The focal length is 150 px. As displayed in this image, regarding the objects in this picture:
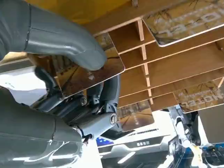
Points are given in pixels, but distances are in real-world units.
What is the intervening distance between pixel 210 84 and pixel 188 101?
0.044 meters

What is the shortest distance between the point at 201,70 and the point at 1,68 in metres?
0.300

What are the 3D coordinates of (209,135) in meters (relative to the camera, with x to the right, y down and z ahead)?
(0.203, 0.108, 0.326)

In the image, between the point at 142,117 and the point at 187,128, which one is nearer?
the point at 142,117

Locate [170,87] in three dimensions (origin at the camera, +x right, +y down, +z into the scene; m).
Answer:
(0.091, 0.005, 0.243)

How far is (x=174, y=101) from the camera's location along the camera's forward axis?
26.1 centimetres

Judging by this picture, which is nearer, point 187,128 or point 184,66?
point 184,66

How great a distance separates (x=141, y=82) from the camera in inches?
9.01

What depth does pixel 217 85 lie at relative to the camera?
237 mm

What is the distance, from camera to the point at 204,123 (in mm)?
338

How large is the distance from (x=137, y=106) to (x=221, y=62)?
0.138m

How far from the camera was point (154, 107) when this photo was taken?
10.64 inches

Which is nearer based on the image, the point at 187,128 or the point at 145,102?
the point at 145,102

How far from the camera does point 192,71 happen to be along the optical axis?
214 mm

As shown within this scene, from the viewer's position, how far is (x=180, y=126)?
1.904m

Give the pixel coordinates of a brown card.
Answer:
[94,75]

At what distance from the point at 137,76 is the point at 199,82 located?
9.2 cm

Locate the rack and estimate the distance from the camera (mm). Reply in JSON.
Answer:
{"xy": [178, 63], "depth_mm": 223}

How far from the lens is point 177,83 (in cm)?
24.2
